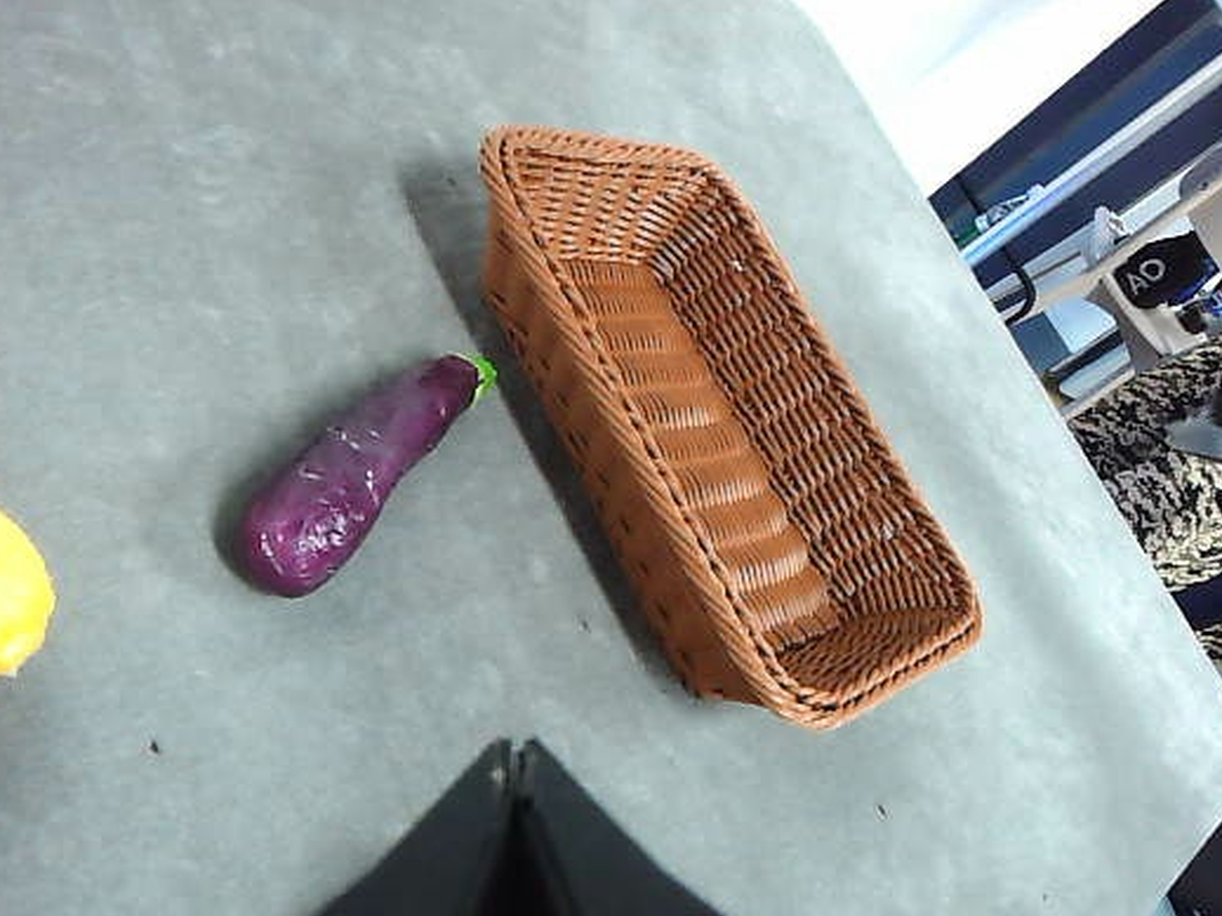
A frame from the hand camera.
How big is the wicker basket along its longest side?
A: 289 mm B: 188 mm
A
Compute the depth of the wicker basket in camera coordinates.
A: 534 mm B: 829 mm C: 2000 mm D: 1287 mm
A
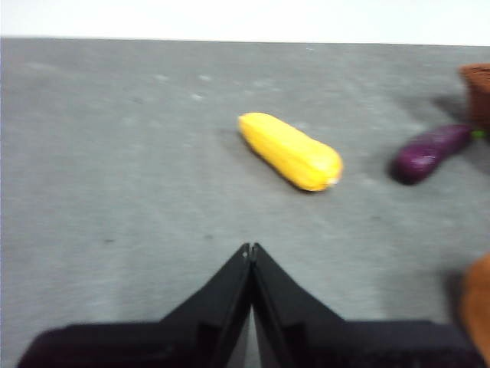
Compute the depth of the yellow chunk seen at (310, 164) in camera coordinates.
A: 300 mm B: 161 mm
A
